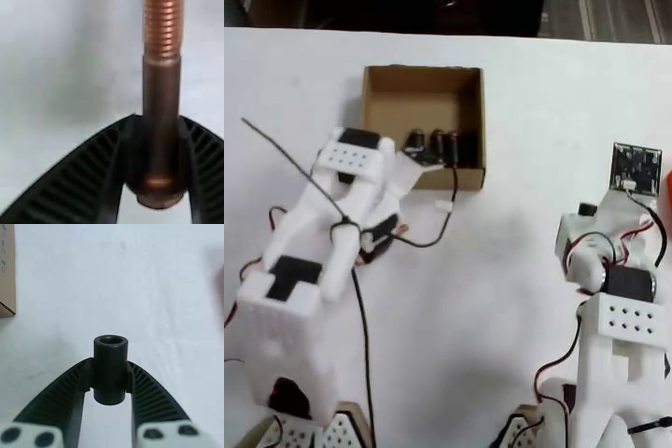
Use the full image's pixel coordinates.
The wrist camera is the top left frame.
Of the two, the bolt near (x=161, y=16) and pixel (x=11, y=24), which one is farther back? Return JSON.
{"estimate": "pixel (x=11, y=24)"}
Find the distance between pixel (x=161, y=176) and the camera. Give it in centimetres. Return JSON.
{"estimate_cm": 13}
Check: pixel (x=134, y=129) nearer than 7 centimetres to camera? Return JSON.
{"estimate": false}
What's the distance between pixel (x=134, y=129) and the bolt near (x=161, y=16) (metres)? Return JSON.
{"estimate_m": 0.04}
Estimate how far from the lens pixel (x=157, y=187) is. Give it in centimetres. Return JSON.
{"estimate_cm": 13}
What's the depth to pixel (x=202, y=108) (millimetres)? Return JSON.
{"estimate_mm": 154}
